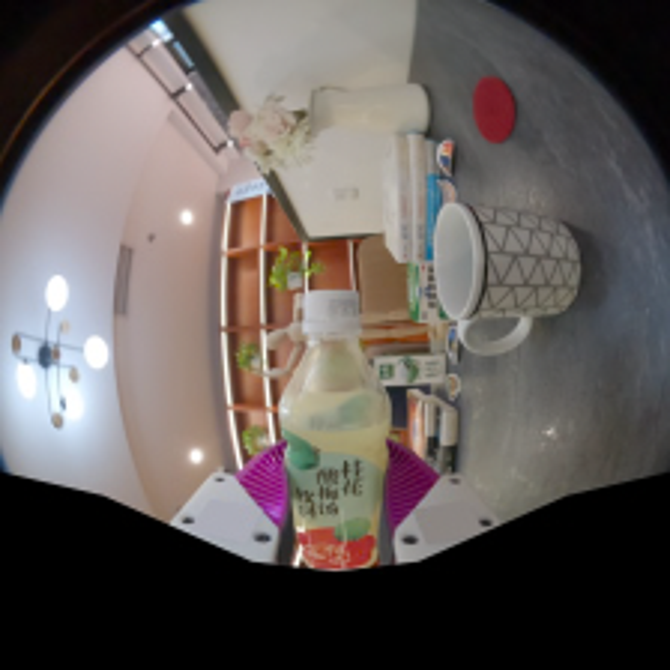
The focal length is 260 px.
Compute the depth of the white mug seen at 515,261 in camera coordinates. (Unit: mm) 115 mm.
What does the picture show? A sideways fisheye view of a gripper holding a bottled drink in front of a gray table with a patterned mug, a red disc and various other items, with shelves behind.
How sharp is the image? Somewhat blurry and low resolution
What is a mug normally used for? Drinking hot beverages
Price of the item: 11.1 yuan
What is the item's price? The item's price is 11.1 yuan.
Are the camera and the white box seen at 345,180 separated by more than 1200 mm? Nope.
